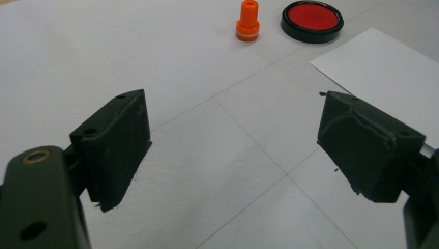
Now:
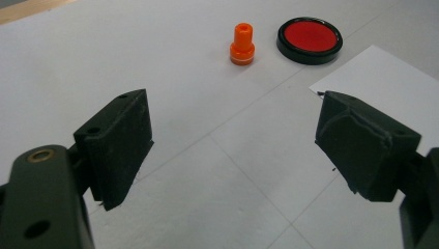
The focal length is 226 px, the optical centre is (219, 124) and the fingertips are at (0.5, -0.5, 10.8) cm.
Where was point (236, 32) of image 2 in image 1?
[243, 8]
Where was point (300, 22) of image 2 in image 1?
[304, 5]
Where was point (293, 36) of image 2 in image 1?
[296, 17]
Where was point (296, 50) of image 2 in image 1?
[299, 28]
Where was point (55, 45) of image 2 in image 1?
[71, 18]
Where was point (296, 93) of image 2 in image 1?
[297, 67]
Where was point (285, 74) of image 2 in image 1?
[287, 50]
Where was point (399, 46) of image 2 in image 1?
[397, 29]
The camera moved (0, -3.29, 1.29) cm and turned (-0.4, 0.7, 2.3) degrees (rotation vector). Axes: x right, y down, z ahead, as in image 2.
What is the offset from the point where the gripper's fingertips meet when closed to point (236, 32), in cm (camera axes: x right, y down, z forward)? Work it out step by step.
Same point in image 1: (243, 8)
Lens distortion: small
Without the rotation = (243, 8) rotated by (0.4, -0.7, -2.3) degrees = (236, 5)
Disparity in y = 5 - 32 = -27 px
Pixels from centre = 5 - 124 = -119 px
Depth = (focal length * move down - pixels from centre * move ahead) / disparity = (226 * (-3.29) - (-119) * 1.29) / (-27) = (-743.54 - (-153.51)) / (-27) = -590.03 / (-27) = 21.9 cm
Right of the camera = (x - centre x) * depth / focal length = (236 - 219) * 21.9 / 226 = 1.6 cm
Down from the camera = (y - centre y) * depth / focal length = (32 - 124) * 21.9 / 226 = -8.9 cm
From the fingertips = (right, down, depth) - fingertips = (1.6, -8.9, 21.9) - (0.5, -0.5, 10.8) = (1.1, -8.4, 11.1) cm
Is that point where the fingertips would close? no
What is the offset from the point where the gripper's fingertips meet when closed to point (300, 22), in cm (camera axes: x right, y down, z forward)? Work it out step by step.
Same point in image 1: (304, 5)
Lens distortion: small
Without the rotation = (304, 5) rotated by (0.4, -0.7, -2.3) degrees = (296, 0)
Disparity in y = 0 - 22 = -22 px
Pixels from centre = 0 - 124 = -124 px
Depth = (focal length * move down - pixels from centre * move ahead) / disparity = (226 * (-3.29) - (-124) * 1.29) / (-22) = (-743.54 - (-159.96)) / (-22) = -583.58 / (-22) = 26.5 cm
Right of the camera ≈ 9.6 cm
Down from the camera ≈ -12.1 cm
From the fingertips = (right, down, depth) - fingertips = (9.6, -12.1, 26.5) - (0.5, -0.5, 10.8) = (9.1, -11.6, 15.7) cm
Is that point where the fingertips would close? no
